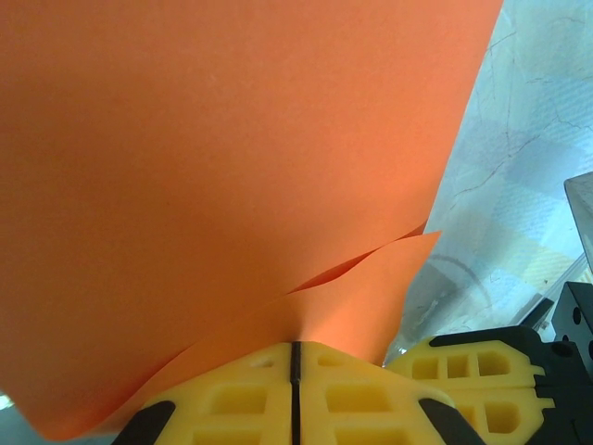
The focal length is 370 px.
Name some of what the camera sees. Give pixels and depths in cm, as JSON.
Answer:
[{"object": "sheet", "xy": [233, 167], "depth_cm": 5.3}]

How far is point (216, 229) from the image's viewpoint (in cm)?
5.7

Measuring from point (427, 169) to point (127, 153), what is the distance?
7.4 cm

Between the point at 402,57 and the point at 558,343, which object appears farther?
the point at 558,343

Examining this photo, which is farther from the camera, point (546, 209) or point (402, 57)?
point (546, 209)

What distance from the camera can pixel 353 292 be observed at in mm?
97

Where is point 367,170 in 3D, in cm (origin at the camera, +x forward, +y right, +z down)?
(7.5, 1.6, -1.1)

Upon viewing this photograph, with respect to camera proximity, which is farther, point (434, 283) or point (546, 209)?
point (546, 209)

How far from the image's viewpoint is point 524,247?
0.218 meters

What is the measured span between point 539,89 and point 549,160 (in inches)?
2.45

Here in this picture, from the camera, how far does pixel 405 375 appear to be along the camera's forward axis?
0.462 feet

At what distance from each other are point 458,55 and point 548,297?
1.484ft

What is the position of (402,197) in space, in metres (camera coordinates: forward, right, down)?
(0.090, 0.028, -0.006)

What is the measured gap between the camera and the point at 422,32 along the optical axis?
0.068 metres

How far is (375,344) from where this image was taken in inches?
5.06

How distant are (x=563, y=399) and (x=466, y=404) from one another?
2.8 centimetres

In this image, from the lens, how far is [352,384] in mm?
69

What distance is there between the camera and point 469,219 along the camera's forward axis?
5.24 inches
